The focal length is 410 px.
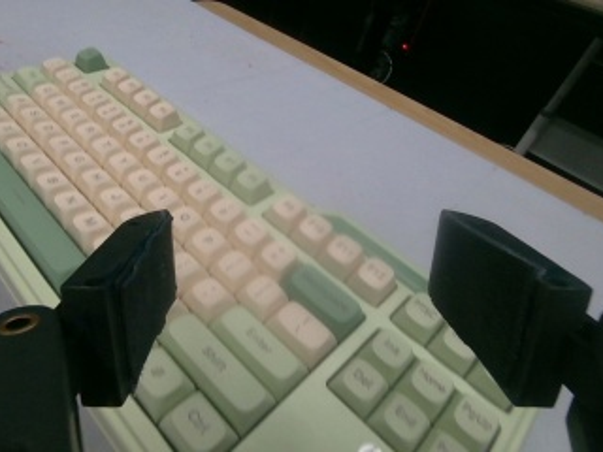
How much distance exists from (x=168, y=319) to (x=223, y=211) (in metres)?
0.065

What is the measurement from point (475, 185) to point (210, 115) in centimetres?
23.3

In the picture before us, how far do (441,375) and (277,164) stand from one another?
0.646ft

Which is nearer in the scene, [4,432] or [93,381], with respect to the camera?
[4,432]

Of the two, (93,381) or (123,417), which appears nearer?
(93,381)

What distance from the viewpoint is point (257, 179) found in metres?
0.227

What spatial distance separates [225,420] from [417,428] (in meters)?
0.070

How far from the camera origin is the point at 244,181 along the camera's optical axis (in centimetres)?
22.6

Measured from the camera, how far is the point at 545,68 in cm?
142.3

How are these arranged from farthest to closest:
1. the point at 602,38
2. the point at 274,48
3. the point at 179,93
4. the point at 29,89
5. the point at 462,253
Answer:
the point at 602,38, the point at 274,48, the point at 179,93, the point at 29,89, the point at 462,253

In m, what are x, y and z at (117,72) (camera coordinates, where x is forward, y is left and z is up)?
(0.283, 0.132, 0.110)

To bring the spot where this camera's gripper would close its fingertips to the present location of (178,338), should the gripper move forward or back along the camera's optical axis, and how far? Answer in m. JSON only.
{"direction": "forward", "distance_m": 0.042}

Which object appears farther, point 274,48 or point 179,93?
point 274,48

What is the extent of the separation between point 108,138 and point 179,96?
137 mm

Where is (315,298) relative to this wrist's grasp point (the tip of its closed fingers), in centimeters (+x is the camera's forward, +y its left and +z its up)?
(6.9, -0.6, -2.5)

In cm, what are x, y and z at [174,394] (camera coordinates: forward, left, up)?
(14.1, 4.5, -5.9)

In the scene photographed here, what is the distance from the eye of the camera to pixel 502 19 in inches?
58.26

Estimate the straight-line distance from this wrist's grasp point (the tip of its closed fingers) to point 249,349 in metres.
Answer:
0.066

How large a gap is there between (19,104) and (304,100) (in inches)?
9.77

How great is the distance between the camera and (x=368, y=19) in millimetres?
1649

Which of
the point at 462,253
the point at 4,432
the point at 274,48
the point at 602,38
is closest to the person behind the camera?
the point at 4,432

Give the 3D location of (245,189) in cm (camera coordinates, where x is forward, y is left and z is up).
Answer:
(22.4, 3.1, 2.0)

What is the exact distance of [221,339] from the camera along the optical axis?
164 millimetres

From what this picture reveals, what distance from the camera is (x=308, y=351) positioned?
16.5 centimetres

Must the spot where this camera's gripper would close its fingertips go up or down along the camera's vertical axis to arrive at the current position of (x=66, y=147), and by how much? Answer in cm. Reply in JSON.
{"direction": "up", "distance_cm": 5.1}

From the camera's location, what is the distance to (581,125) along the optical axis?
55.91 inches

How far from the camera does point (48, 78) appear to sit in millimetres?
272
